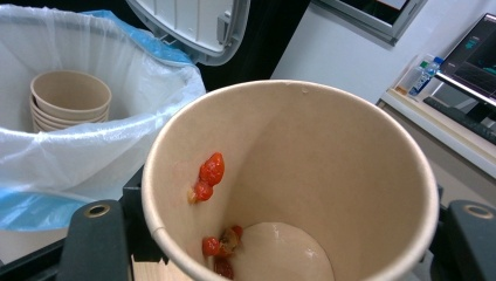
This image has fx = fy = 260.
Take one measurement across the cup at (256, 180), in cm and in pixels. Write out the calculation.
True size ~ 7.9 cm
Edges: (143, 180), (434, 180)
Size in the image = 434 - 143 = 291 px
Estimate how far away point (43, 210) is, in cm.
16.8
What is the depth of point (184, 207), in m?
0.091
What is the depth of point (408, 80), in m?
1.241
